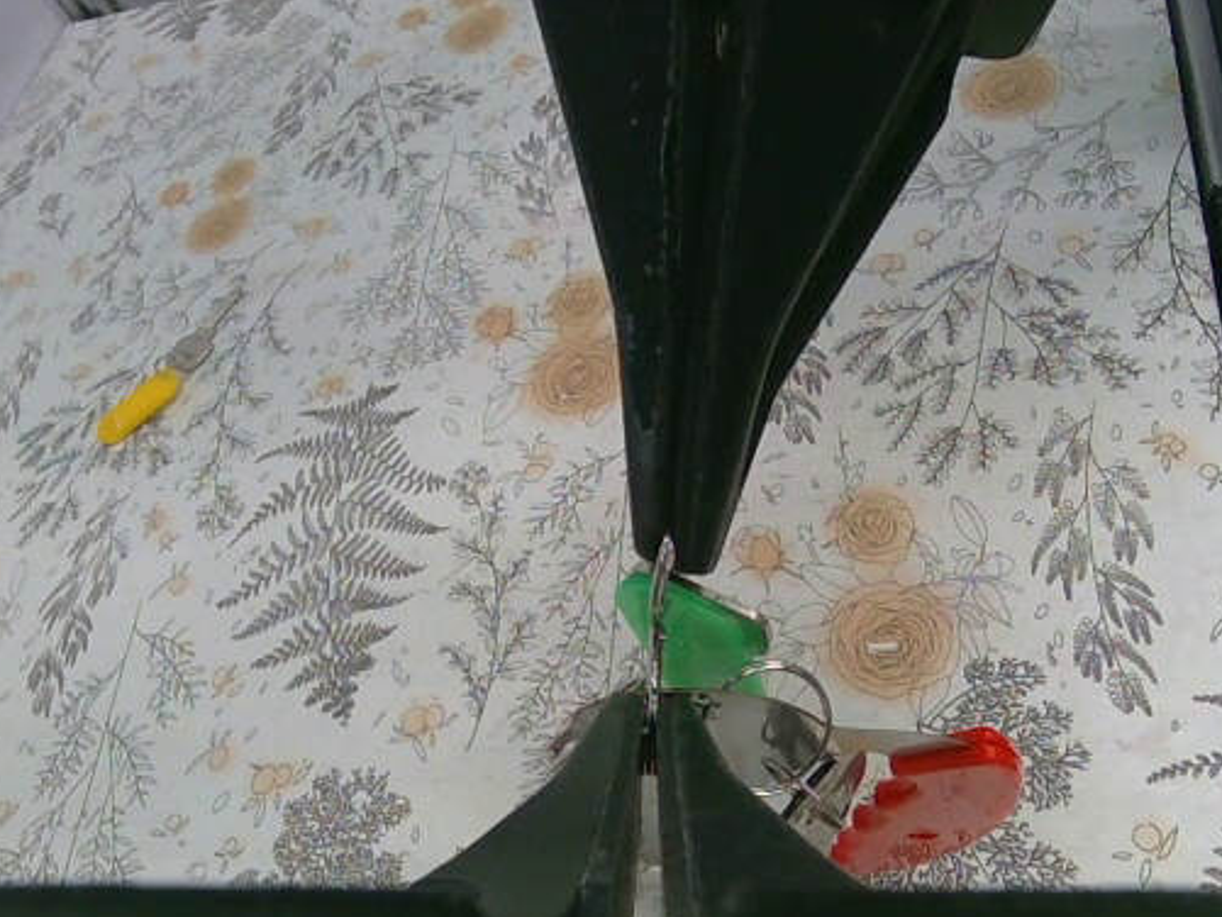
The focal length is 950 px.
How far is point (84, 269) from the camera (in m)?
0.522
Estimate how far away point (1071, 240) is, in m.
0.350
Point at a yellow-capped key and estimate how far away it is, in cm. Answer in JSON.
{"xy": [157, 391], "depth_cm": 44.9}
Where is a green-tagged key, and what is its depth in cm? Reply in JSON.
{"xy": [715, 635], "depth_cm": 14.4}
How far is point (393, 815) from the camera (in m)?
0.315
